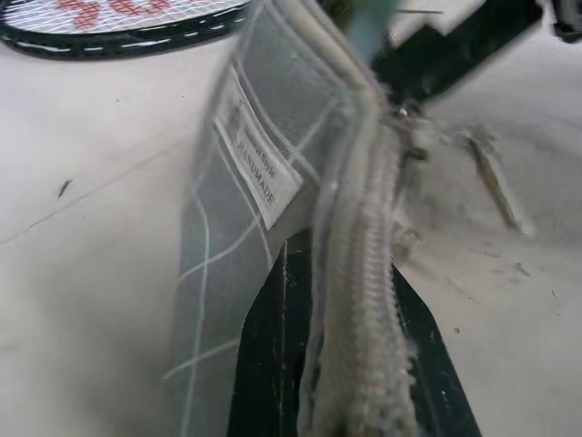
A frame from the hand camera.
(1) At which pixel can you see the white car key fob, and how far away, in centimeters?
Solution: Not in the image.
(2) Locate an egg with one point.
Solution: Not in the image.
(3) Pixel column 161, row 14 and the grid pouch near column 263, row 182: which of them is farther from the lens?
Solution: pixel column 161, row 14
